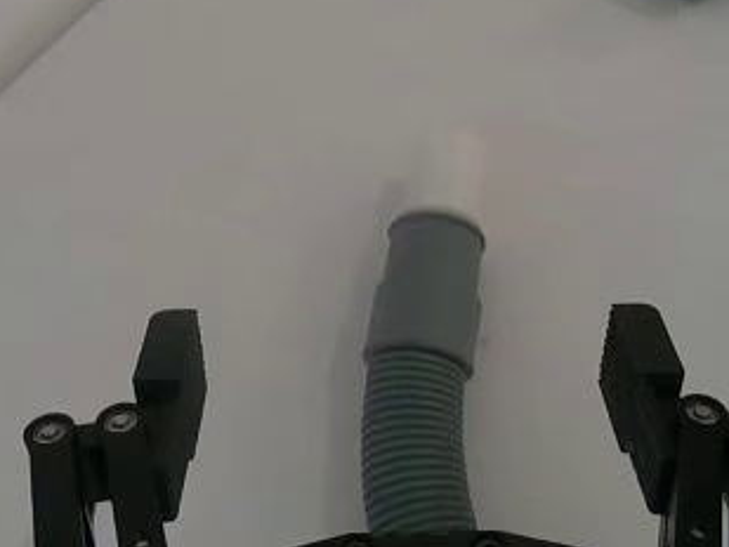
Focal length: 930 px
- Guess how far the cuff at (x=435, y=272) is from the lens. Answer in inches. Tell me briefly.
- The z-distance from the camera to the cuff at (x=435, y=272) is 8 inches.
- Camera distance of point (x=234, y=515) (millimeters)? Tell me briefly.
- Point (x=234, y=515) sits 203 millimeters from the camera.
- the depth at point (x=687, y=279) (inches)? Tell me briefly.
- The z-distance from the camera to point (x=687, y=279) is 8 inches.
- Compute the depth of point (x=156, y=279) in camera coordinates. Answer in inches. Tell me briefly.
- Point (x=156, y=279) sits 9 inches from the camera.
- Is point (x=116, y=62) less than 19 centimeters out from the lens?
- No.
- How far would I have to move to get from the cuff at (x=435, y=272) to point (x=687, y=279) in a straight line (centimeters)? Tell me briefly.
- The distance of the cuff at (x=435, y=272) from point (x=687, y=279) is about 6 centimeters.
